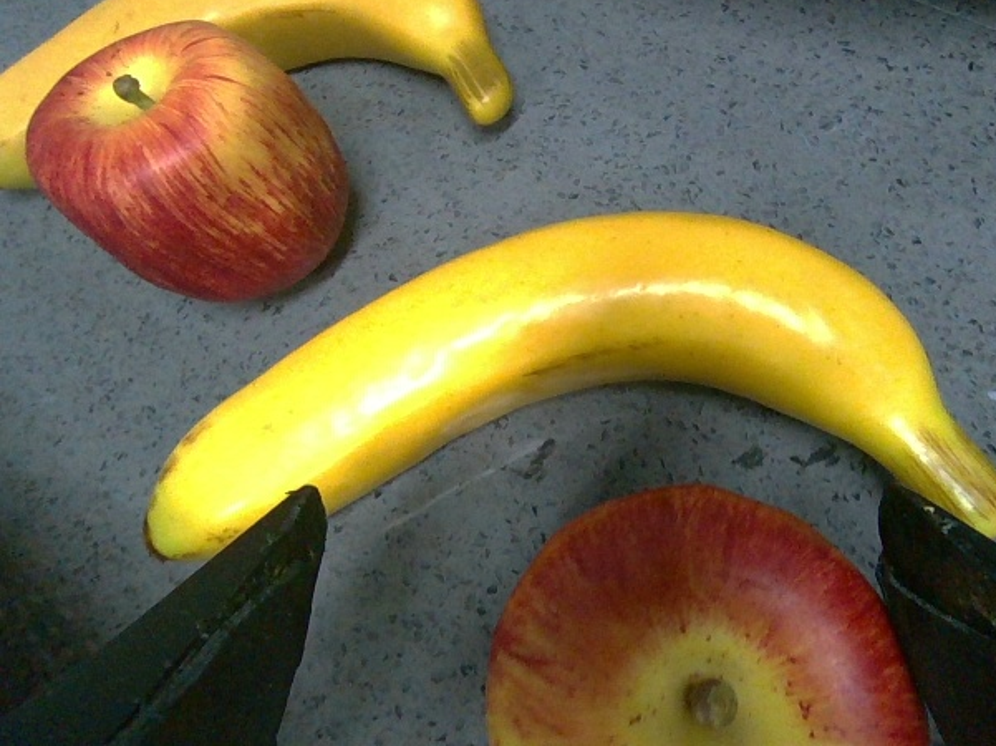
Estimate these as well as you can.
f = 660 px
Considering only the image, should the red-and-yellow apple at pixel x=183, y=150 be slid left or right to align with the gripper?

right

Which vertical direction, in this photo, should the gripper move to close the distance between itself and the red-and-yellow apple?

up

